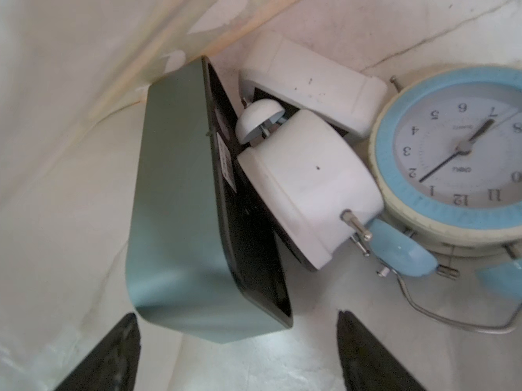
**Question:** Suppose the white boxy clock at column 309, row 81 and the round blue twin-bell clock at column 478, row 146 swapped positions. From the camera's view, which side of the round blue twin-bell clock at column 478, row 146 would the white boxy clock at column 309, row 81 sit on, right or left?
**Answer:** right

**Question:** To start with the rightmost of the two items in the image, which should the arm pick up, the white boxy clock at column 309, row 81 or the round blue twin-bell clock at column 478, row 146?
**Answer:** the round blue twin-bell clock

